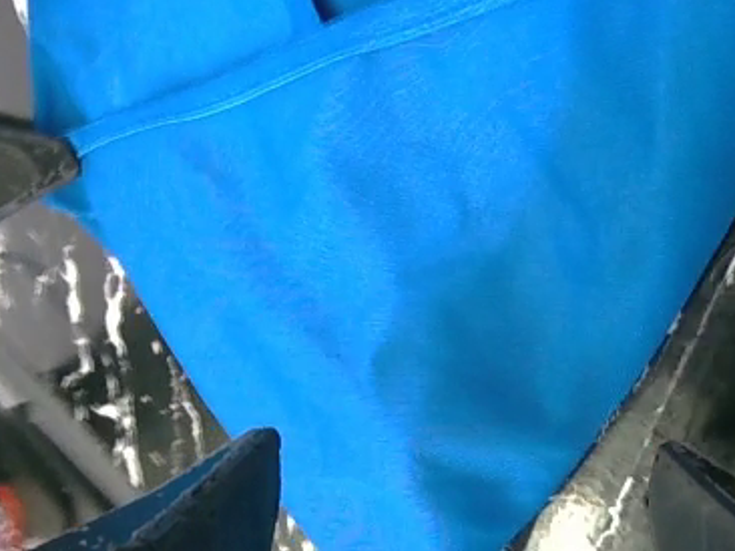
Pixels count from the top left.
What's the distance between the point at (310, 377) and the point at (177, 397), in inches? 4.4 in
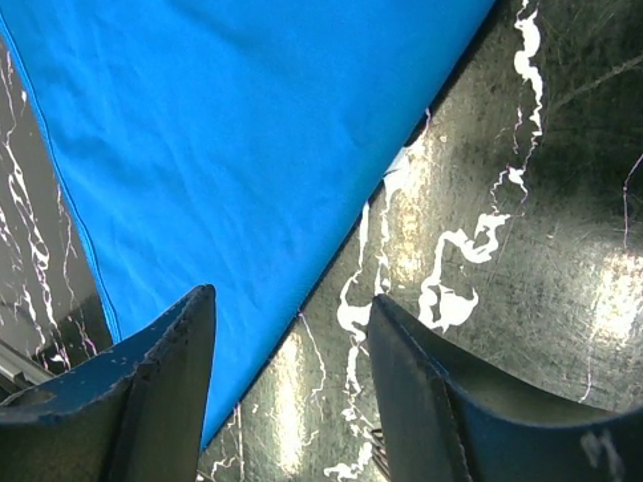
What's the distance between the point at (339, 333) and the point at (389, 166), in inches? 3.5 in
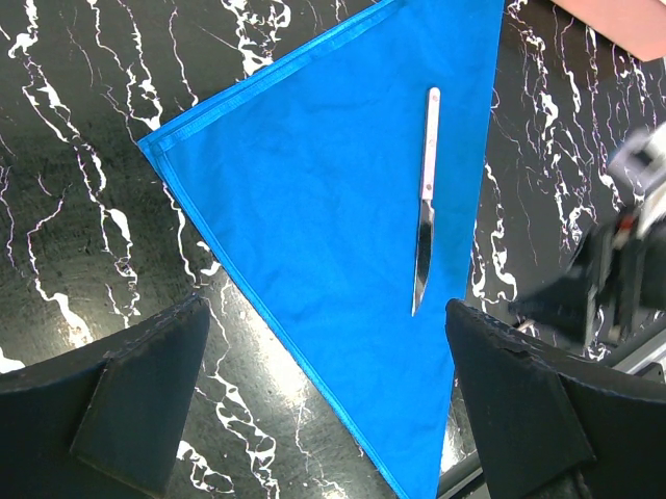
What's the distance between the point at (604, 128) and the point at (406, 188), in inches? 13.1 in
